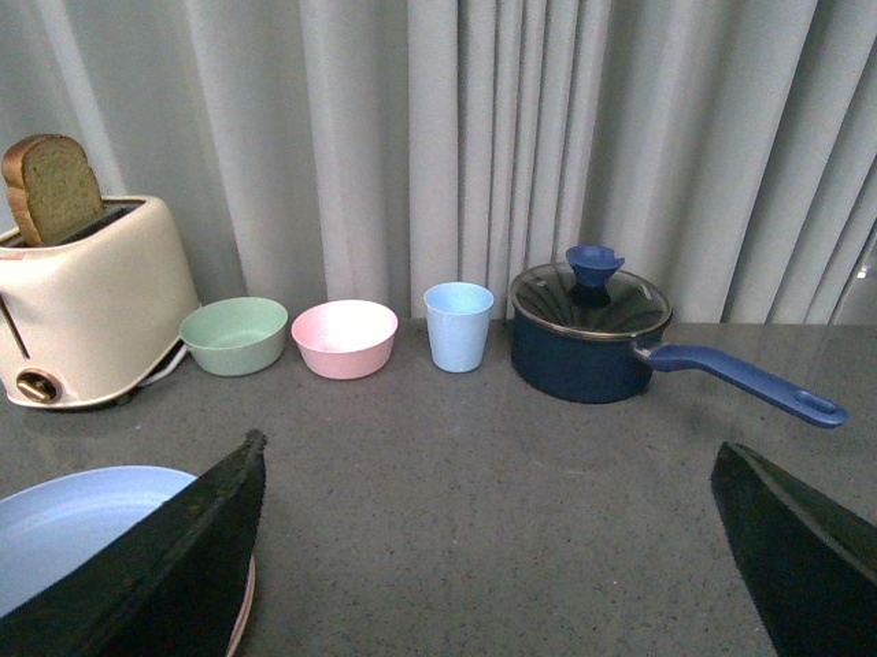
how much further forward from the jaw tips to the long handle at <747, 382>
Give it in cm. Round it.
About 29 cm along the axis.
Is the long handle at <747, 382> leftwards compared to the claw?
No
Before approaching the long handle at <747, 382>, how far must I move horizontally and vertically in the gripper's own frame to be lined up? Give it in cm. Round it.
It's 24 cm to the right and 18 cm down in the gripper's frame.
